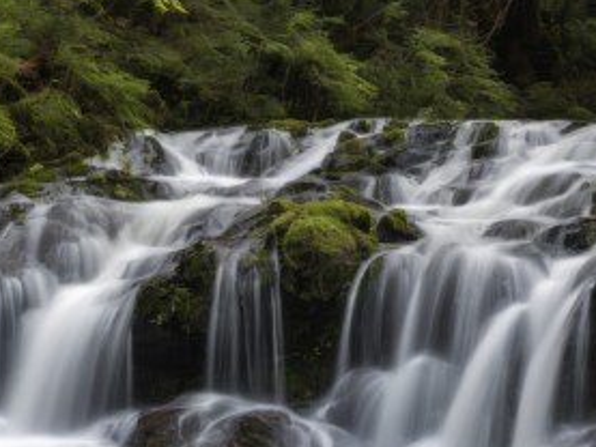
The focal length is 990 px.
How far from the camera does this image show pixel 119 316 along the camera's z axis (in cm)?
891

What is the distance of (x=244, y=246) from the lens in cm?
898

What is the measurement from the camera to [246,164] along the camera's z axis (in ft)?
49.3

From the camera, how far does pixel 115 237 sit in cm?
1103

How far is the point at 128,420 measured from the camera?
27.0 feet

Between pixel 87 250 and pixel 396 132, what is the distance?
565 cm

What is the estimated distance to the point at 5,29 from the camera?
15184mm

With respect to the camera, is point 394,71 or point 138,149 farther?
point 394,71

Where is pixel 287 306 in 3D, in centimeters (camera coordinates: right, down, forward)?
(-8, 70, 844)

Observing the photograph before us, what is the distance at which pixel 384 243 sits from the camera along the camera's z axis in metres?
9.14

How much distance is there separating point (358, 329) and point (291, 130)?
7935mm

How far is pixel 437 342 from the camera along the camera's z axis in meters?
7.99

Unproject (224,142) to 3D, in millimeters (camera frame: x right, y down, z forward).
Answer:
(-1106, -1239, 15462)

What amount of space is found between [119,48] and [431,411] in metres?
11.3

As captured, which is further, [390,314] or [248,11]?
[248,11]

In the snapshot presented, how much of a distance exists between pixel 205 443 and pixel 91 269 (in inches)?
142

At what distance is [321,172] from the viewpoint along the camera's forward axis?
13534 millimetres

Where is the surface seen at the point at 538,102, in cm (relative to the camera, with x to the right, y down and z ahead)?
(503, -255, 2034)

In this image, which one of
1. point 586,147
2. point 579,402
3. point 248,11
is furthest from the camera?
point 248,11

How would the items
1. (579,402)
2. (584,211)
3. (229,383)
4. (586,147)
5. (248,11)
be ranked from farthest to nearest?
(248,11)
(586,147)
(584,211)
(229,383)
(579,402)

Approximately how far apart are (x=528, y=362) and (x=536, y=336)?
249 mm

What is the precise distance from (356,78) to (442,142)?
3.88 meters

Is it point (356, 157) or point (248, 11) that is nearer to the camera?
point (356, 157)
